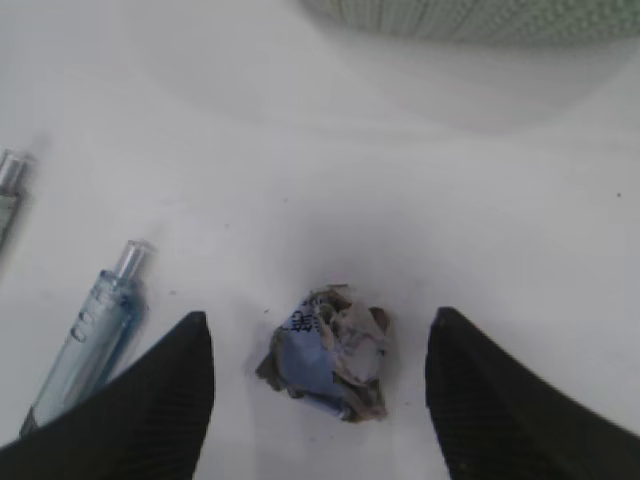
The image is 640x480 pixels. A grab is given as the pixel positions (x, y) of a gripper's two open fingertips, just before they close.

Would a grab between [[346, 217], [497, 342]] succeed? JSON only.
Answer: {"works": false, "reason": "misses"}

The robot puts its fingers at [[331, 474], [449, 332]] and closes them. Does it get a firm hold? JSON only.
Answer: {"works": false, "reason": "slips"}

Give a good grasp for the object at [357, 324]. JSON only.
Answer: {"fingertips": [[265, 418], [376, 274]]}

